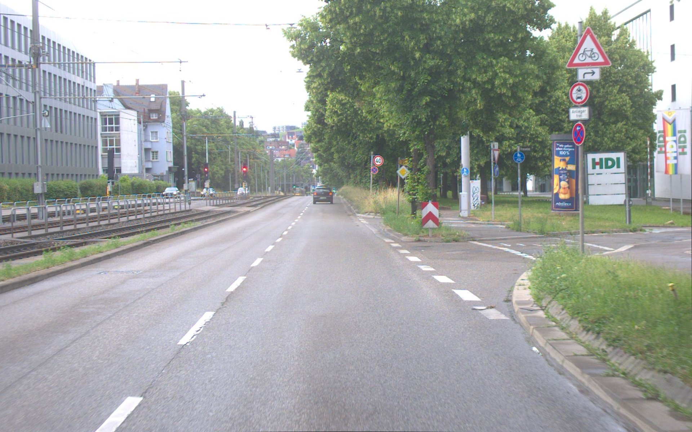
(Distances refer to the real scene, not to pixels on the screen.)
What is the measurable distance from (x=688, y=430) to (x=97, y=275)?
1545 cm

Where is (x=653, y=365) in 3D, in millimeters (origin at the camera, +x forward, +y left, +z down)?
(9362, -2352, 1162)

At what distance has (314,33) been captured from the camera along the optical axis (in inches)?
1530

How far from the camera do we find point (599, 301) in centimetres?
1347

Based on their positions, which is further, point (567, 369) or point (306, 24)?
point (306, 24)

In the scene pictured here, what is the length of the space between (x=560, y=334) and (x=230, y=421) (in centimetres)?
492

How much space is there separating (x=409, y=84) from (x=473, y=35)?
2414mm

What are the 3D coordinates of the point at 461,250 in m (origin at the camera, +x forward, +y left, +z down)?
(30.42, -2.89, 0.94)

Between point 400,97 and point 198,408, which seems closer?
point 198,408

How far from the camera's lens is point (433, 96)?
123 feet

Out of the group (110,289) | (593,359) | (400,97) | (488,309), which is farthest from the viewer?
(400,97)

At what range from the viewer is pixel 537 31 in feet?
123

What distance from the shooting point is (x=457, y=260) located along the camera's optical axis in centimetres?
2650

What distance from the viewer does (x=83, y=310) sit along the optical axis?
15.4 metres

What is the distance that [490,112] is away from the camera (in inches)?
1678

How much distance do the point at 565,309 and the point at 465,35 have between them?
2500cm

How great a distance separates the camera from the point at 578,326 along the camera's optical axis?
1235 cm

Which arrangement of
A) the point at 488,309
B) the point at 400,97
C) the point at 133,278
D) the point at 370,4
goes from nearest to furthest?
the point at 488,309
the point at 133,278
the point at 370,4
the point at 400,97

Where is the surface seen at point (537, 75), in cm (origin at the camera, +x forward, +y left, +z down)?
(3745, -587, -412)

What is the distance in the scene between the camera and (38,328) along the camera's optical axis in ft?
44.0

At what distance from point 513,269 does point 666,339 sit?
1327 cm

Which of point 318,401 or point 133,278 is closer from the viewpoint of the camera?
point 318,401

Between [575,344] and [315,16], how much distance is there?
29206mm
